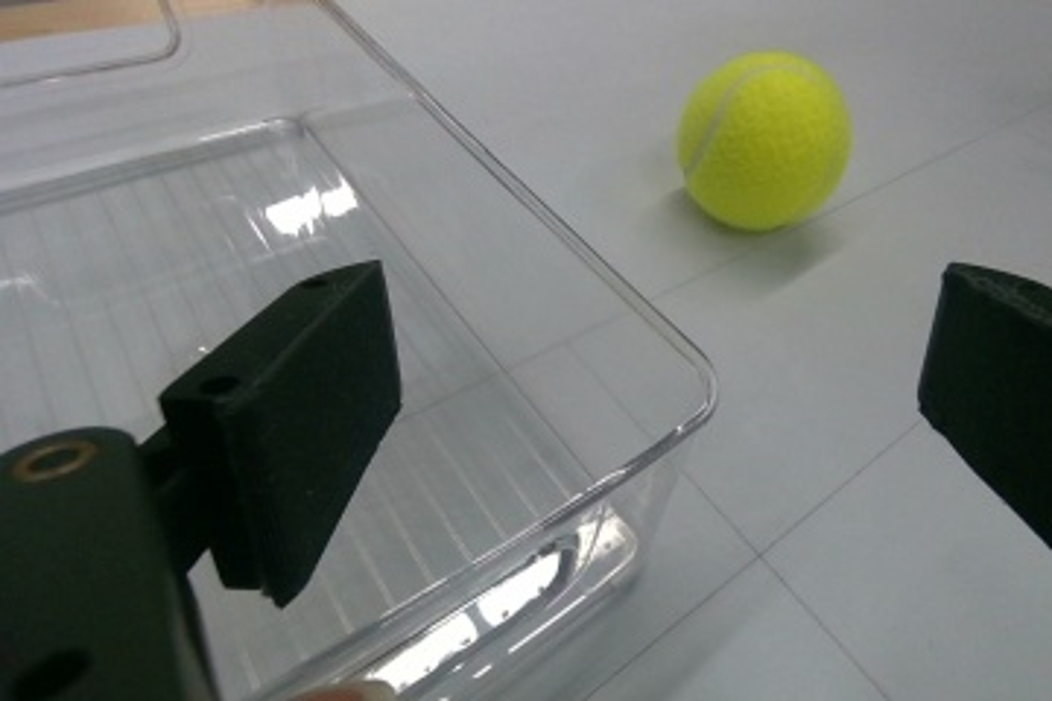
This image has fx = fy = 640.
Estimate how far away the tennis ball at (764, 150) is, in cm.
22.7
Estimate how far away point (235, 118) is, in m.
0.274
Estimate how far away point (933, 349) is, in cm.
9.4
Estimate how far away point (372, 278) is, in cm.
9.2
